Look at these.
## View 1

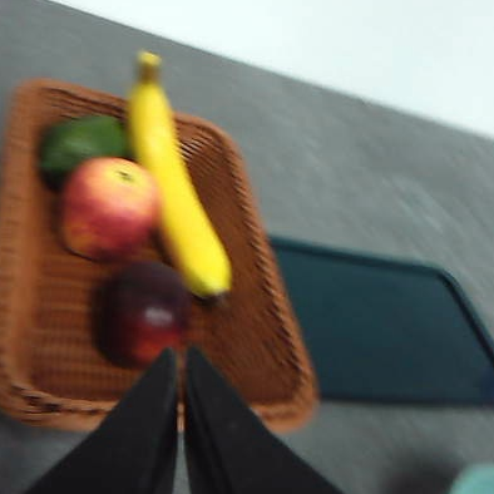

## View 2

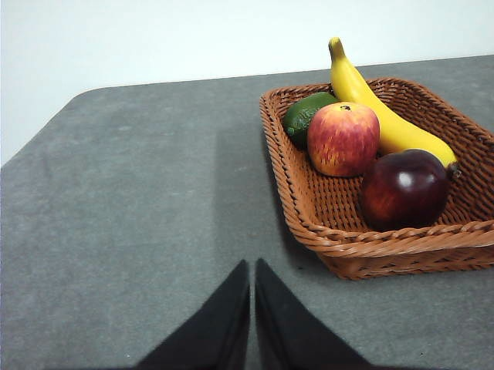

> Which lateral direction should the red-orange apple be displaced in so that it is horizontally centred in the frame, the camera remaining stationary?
left
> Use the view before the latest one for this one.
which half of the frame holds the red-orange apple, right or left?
left
